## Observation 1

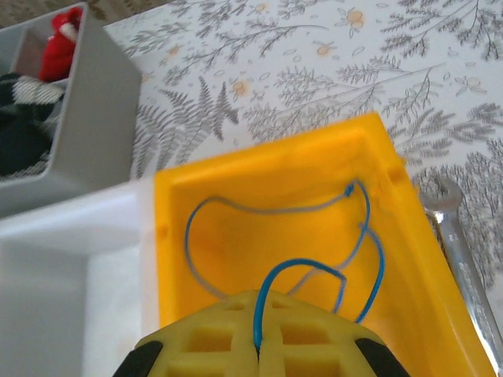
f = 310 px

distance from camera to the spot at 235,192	18.3cm
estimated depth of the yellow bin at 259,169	16.2cm
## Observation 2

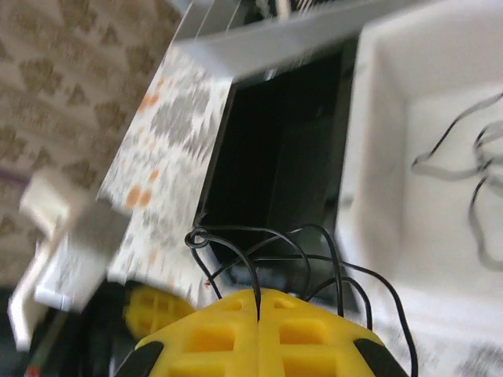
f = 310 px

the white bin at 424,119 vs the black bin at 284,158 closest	The white bin
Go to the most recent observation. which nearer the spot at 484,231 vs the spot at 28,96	The spot at 484,231
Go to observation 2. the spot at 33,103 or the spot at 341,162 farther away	The spot at 33,103
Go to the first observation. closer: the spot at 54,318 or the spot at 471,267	The spot at 471,267
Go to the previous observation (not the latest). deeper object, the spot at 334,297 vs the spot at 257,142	The spot at 257,142
